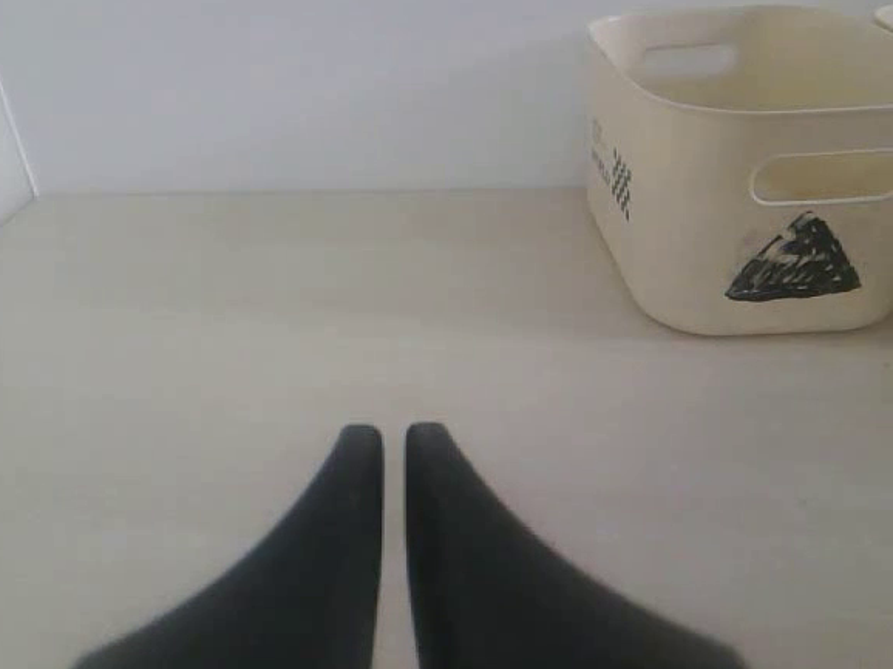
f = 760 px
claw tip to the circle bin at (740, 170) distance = 328 mm
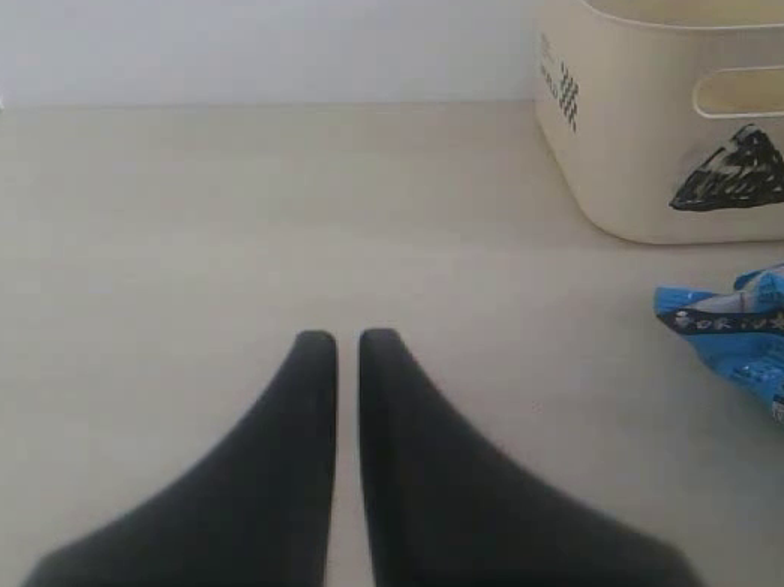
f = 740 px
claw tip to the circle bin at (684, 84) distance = 328 mm
